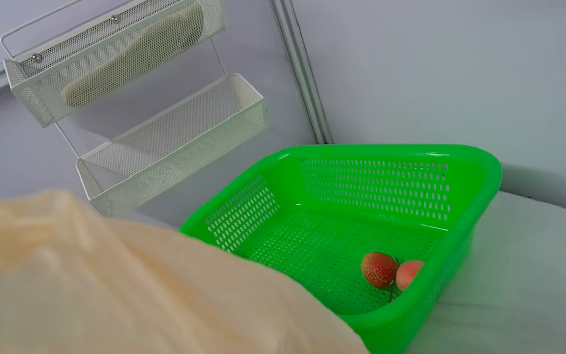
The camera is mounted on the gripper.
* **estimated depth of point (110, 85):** 51 centimeters
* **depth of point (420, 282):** 27 centimeters
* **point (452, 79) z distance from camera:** 50 centimeters
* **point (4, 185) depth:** 56 centimeters
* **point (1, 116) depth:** 54 centimeters
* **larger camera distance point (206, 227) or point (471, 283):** point (206, 227)
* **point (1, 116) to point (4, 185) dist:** 11 centimeters
